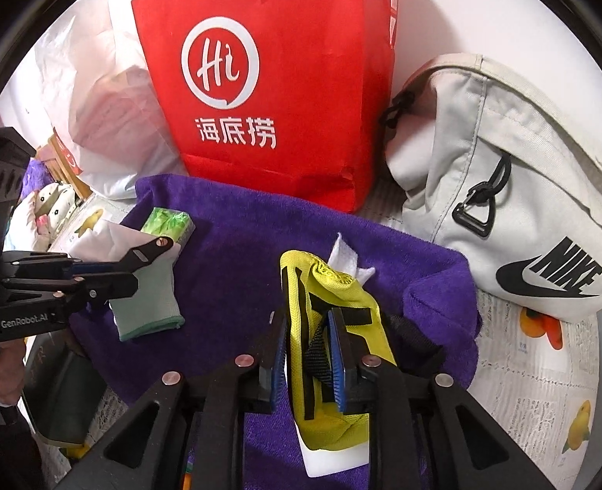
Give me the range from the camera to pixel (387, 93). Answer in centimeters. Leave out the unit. 17.3
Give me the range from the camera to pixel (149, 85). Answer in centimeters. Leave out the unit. 23.5
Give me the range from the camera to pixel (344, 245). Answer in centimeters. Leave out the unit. 18.9
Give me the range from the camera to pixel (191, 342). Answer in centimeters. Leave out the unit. 16.6
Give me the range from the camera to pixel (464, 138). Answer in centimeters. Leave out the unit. 12.9
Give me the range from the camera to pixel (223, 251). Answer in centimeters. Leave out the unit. 21.7
